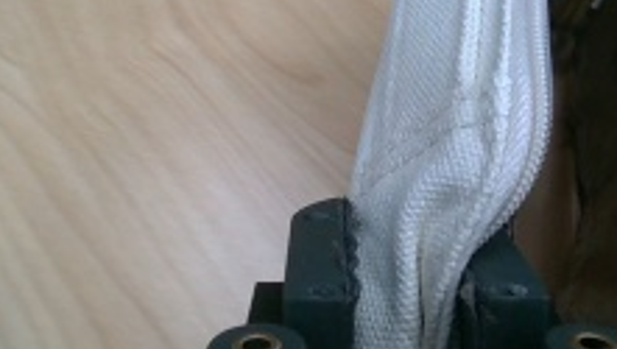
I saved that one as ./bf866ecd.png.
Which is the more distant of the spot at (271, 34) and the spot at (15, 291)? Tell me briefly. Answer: The spot at (271, 34) lies farther out.
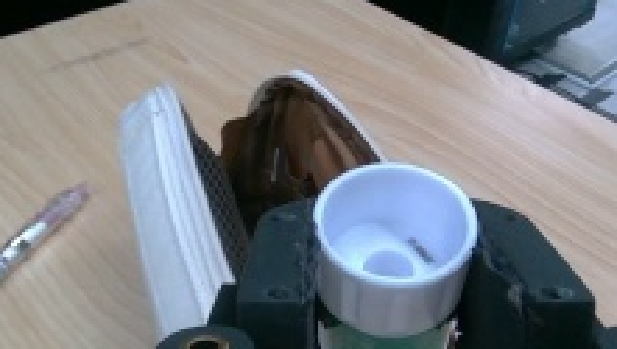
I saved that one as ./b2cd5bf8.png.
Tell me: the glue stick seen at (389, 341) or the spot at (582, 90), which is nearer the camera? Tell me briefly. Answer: Closer: the glue stick seen at (389, 341)
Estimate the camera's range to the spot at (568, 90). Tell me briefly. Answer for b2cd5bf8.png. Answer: I'd estimate 166.4 centimetres.
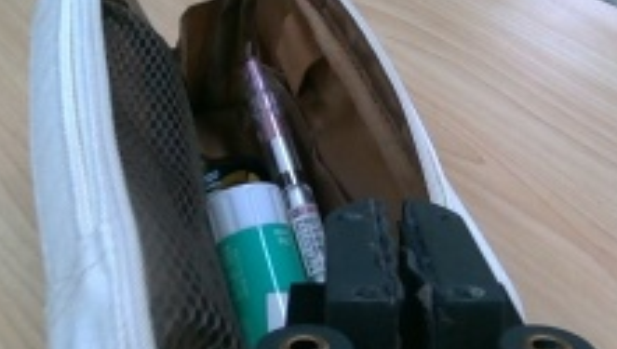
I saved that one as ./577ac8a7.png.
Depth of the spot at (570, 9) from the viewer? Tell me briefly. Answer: It's 38.7 centimetres away.
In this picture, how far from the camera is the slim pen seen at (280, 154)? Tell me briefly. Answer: The slim pen seen at (280, 154) sits about 20.7 centimetres away.
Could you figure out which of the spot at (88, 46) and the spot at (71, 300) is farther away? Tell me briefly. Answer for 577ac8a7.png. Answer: That's the spot at (88, 46).
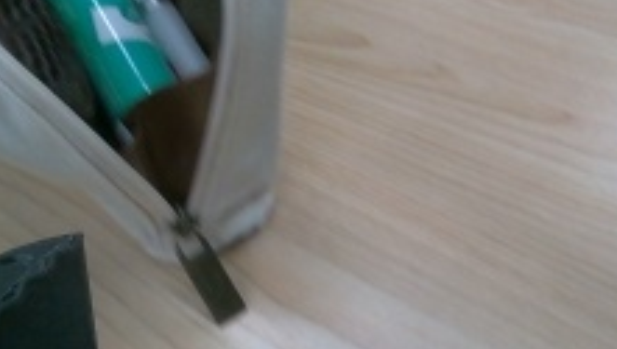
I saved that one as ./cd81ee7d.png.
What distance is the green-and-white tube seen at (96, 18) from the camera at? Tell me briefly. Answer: 19.1 centimetres, roughly.
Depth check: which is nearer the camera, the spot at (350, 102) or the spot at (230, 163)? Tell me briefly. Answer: The closer one is the spot at (230, 163).
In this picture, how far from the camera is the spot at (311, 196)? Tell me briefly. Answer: The spot at (311, 196) sits about 20.0 centimetres away.
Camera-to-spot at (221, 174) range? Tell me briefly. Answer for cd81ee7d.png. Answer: Approximately 15.8 centimetres.
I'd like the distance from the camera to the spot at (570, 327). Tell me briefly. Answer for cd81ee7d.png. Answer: The spot at (570, 327) sits about 16.2 centimetres away.
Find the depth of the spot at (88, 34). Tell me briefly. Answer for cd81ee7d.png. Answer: I'd estimate 18.9 centimetres.
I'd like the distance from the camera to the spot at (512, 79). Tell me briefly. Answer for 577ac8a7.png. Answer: 33.5 centimetres from the camera.
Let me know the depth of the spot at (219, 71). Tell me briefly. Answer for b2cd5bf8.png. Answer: It's about 48.0 centimetres away.
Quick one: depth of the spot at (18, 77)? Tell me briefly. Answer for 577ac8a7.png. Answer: Close to 34.0 centimetres.
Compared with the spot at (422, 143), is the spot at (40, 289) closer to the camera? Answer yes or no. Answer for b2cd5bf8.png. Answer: Yes.
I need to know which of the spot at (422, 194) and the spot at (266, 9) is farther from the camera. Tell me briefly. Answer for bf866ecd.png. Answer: the spot at (266, 9)
